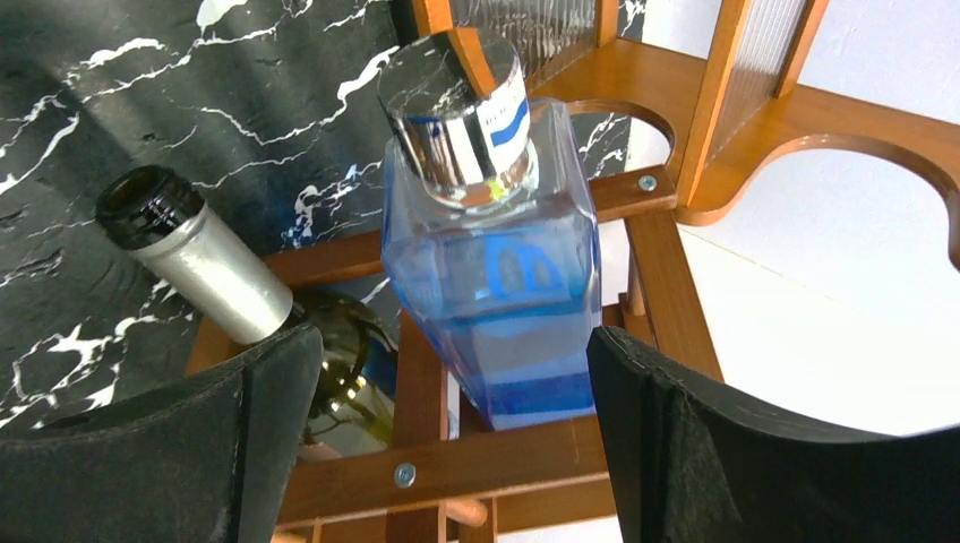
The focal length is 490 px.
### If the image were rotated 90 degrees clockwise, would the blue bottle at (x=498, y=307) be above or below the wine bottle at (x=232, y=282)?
below

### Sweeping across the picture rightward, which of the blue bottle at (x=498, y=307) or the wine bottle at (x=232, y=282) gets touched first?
the wine bottle

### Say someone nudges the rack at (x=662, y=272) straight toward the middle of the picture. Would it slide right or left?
left

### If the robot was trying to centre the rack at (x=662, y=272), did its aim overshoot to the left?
yes

